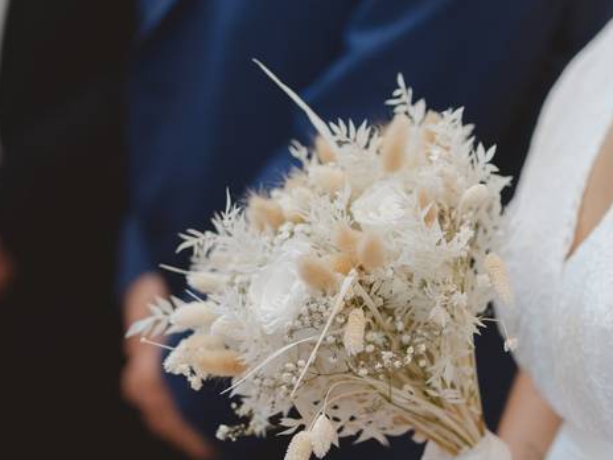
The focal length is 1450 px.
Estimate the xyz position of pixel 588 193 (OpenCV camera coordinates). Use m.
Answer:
(0.27, -0.03, 1.39)

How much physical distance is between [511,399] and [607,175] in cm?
34

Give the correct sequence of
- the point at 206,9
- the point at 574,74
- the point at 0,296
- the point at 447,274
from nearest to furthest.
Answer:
the point at 447,274 → the point at 574,74 → the point at 206,9 → the point at 0,296

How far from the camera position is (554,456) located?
4.95 ft

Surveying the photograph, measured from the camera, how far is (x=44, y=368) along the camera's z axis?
2619 millimetres

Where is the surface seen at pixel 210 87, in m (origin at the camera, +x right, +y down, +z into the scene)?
(-0.13, -0.20, 1.99)

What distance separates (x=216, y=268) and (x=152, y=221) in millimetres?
823

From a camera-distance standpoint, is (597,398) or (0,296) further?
(0,296)

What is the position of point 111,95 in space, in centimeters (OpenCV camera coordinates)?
(-33, -23, 246)

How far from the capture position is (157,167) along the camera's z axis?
83.2 inches

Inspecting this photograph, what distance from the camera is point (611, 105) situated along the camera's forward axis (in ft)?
4.74

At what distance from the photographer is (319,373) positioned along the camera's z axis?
115 centimetres

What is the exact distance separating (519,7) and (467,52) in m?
0.09

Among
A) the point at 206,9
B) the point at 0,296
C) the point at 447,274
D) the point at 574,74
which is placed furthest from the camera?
the point at 0,296

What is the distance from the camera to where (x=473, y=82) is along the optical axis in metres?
1.81

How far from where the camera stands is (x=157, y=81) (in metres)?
2.10

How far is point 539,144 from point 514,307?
0.22 meters

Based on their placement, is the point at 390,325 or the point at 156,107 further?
the point at 156,107

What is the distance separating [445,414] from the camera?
1249 millimetres

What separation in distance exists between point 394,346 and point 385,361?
0.02 m

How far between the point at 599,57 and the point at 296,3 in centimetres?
50

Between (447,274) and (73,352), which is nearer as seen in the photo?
(447,274)

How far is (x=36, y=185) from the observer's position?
2505 millimetres
